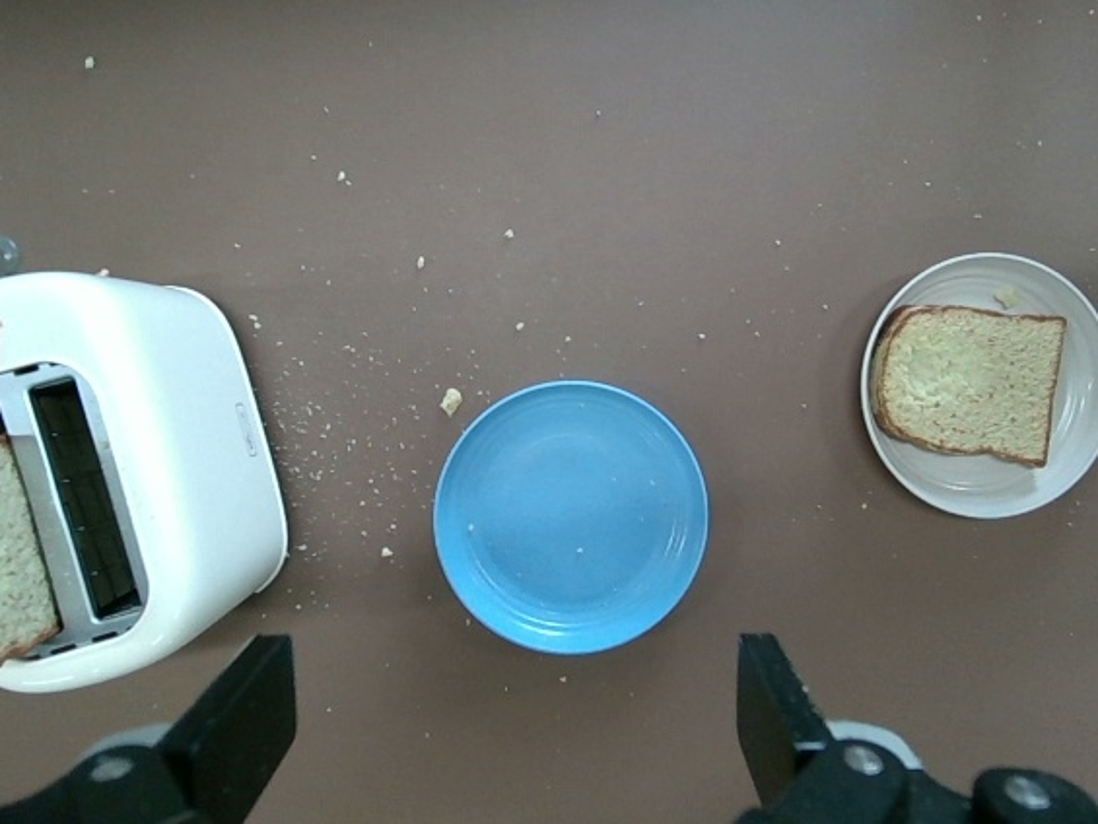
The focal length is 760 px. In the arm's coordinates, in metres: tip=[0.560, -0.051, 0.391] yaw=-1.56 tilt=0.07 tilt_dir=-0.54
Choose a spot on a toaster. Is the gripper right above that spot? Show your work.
Toaster: at (113, 377)
Spot straight below the gripper: (535, 434)
Offset right in the picture ~ -0.218 m
Offset up in the picture ~ 0.054 m
Picture right, in the arm's axes = (cos(yaw), sin(yaw)) = (cos(-1.56), sin(-1.56)) = (0.011, -1.000)
Picture up, in the arm's axes = (-sin(yaw), cos(yaw)) = (1.000, 0.011)
Move = offset right * picture right + offset up * picture up = -0.218 * (0.011, -1.000) + 0.054 * (1.000, 0.011) = (0.052, 0.219) m
Goal = tip + move = (0.560, -0.051) + (0.052, 0.219) = (0.612, 0.168) m
Length of the move = sqrt(0.052**2 + 0.219**2) = 0.225 m
Lined up (within 0.02 m)? 0.225 >= 0.02, so no
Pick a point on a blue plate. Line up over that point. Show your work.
Blue plate: at (570, 504)
Spot straight below the gripper: (535, 434)
Offset right in the picture ~ 0.025 m
Offset up in the picture ~ -0.053 m
Picture right, in the arm's axes = (cos(yaw), sin(yaw)) = (cos(-1.56), sin(-1.56)) = (0.011, -1.000)
Picture up, in the arm's axes = (-sin(yaw), cos(yaw)) = (1.000, 0.011)
Move = offset right * picture right + offset up * picture up = 0.025 * (0.011, -1.000) + (-0.053) * (1.000, 0.011) = (-0.053, -0.026) m
Goal = tip + move = (0.560, -0.051) + (-0.053, -0.026) = (0.507, -0.077) m
Length of the move = sqrt((-0.053)**2 + (-0.026)**2) = 0.059 m
Lined up before moving (within 0.02 m)? 0.059 >= 0.02, so no
